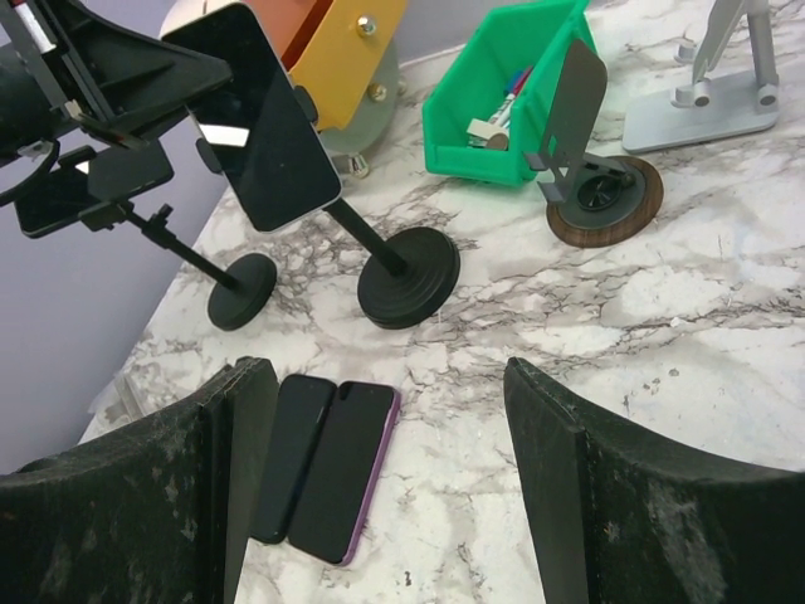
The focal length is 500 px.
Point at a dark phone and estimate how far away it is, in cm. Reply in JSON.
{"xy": [306, 397], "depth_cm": 47.4}
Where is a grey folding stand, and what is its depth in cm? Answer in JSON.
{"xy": [706, 110], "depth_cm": 40.0}
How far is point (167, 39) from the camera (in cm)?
32.1
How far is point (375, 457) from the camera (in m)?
0.401
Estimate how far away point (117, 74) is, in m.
0.308
